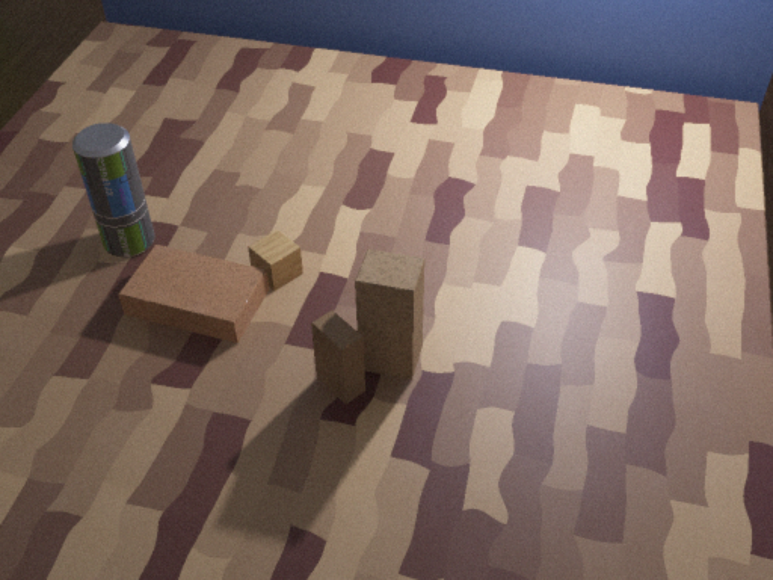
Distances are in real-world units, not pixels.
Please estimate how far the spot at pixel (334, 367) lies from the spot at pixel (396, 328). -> 6.3 cm
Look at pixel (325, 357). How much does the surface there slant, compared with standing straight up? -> 0 degrees
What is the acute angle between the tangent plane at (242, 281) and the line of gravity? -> 90 degrees
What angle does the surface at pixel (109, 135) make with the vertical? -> 90 degrees
